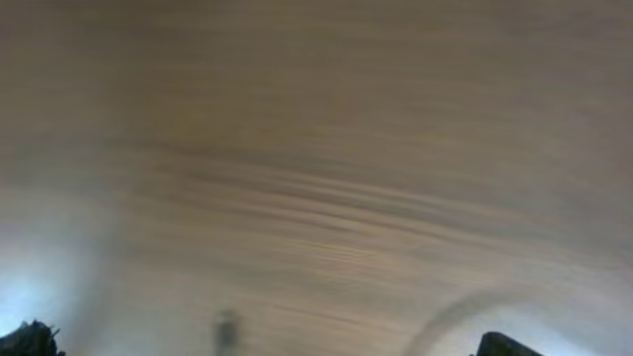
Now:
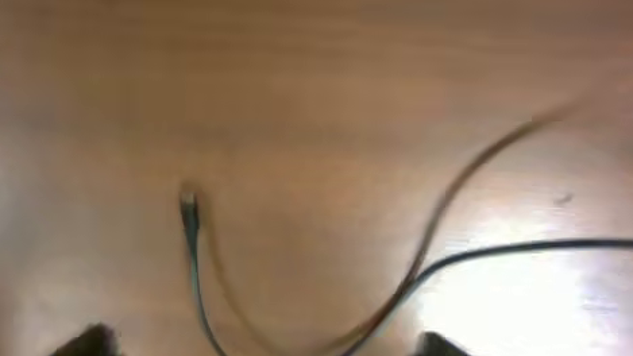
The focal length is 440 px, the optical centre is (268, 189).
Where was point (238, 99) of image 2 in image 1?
[270, 253]
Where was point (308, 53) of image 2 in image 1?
[322, 229]
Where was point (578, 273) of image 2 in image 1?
out of view
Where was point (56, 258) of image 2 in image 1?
[120, 347]
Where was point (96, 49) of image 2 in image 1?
[181, 205]
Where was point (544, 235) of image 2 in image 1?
out of view
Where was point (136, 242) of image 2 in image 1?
[181, 346]
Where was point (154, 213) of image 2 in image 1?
[198, 326]
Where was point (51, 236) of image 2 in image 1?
[122, 330]
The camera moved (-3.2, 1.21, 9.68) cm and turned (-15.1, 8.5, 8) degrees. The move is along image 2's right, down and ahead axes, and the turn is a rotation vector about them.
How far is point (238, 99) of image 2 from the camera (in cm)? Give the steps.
Match in image 1: (270, 253)
Lens distortion: small
Without the rotation = (270, 253) rotated by (15.1, -8.5, -8) degrees = (205, 140)
Disparity in y = 140 - 99 = 41 px
Pixels from centre = 140 - 189 = -49 px
Depth = (focal length * move down - pixels from centre * move ahead) / disparity = (440 * 1.21 - (-49) * 9.68) / 41 = (532.4 - (-474.32)) / 41 = 1006.72 / 41 = 24.6 cm
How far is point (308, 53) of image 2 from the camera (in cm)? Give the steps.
Match in image 1: (322, 229)
Lens distortion: small
Without the rotation = (322, 229) rotated by (15.1, -8.5, -8) degrees = (253, 109)
Disparity in y = 109 - 53 = 56 px
Pixels from centre = 109 - 189 = -80 px
Depth = (focal length * move down - pixels from centre * move ahead) / disparity = (440 * 1.21 - (-80) * 9.68) / 56 = (532.4 - (-774.4)) / 56 = 1306.8 / 56 = 23.3 cm
